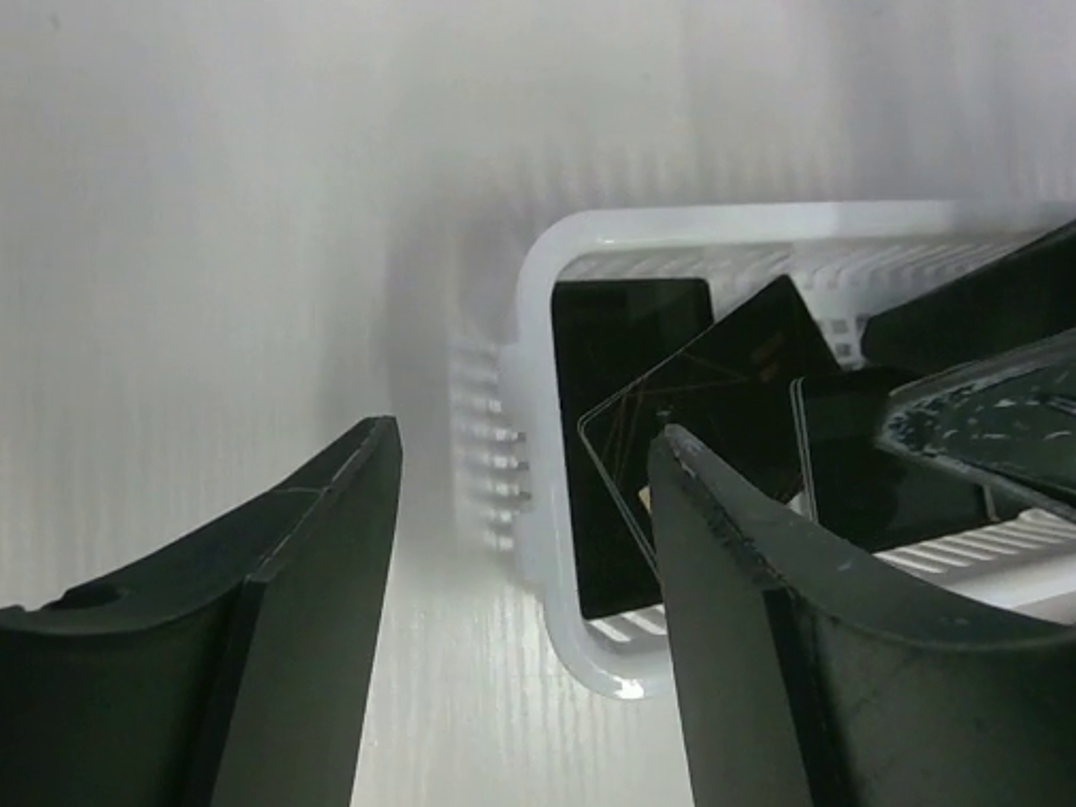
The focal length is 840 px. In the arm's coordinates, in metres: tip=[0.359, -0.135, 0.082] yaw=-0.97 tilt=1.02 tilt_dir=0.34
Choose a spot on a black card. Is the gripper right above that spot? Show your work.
Black card: pixel (723, 386)
Going straight down, the gripper lands at: (420, 438)
Error right in the picture ≈ 0.085 m
Error up in the picture ≈ 0.014 m
Picture right, in the arm's axes = (cos(yaw), sin(yaw)) = (cos(-0.97), sin(-0.97)) = (0.565, -0.825)
Picture up, in the arm's axes = (-sin(yaw), cos(yaw)) = (0.825, 0.565)
Move = error right × picture right + error up × picture up = 0.085 × (0.565, -0.825) + 0.014 × (0.825, 0.565) = (0.060, -0.062) m
Goal = tip + move = (0.359, -0.135) + (0.060, -0.062) = (0.419, -0.197) m
Length of the move = √(0.060² + (-0.062)²) = 0.086 m
Lined up (within 0.02 m)? 0.086 ≥ 0.02, so no
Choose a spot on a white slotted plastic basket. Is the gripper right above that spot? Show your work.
White slotted plastic basket: pixel (859, 258)
Going straight down, the gripper lands at: (420, 438)
Error right in the picture ≈ 0.132 m
Error up in the picture ≈ 0.054 m
Picture right, in the arm's axes = (cos(yaw), sin(yaw)) = (cos(-0.97), sin(-0.97)) = (0.565, -0.825)
Picture up, in the arm's axes = (-sin(yaw), cos(yaw)) = (0.825, 0.565)
Move = error right × picture right + error up × picture up = 0.132 × (0.565, -0.825) + 0.054 × (0.825, 0.565) = (0.119, -0.078) m
Goal = tip + move = (0.359, -0.135) + (0.119, -0.078) = (0.478, -0.213) m
Length of the move = √(0.119² + (-0.078)²) = 0.142 m
Lined up (within 0.02 m)? 0.142 ≥ 0.02, so no
